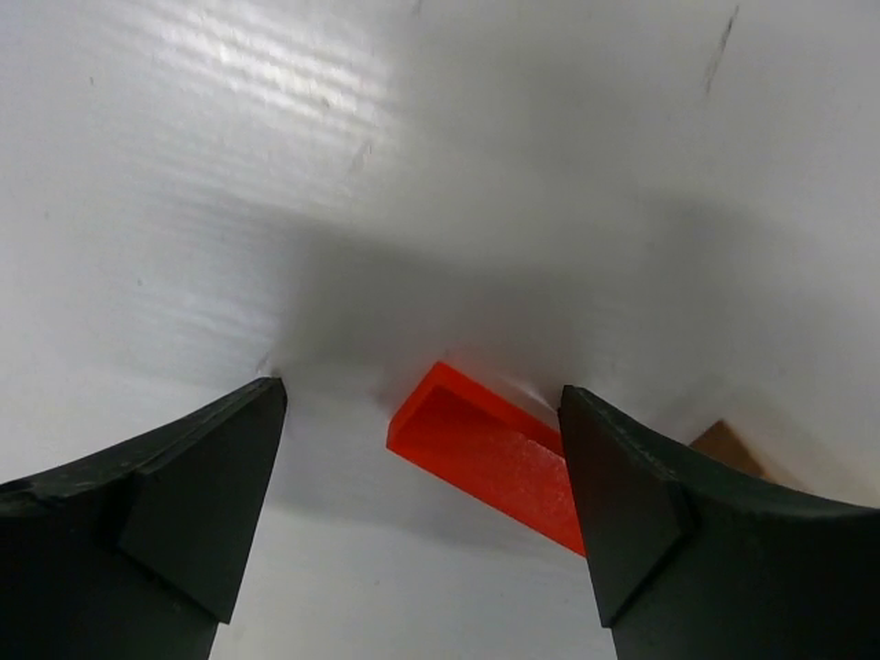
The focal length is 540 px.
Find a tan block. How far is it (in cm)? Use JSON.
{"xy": [726, 446], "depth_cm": 15.5}
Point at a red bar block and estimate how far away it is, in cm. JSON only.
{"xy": [488, 461], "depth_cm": 14.9}
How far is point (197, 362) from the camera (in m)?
0.149
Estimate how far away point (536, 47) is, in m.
0.117
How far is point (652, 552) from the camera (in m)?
0.083
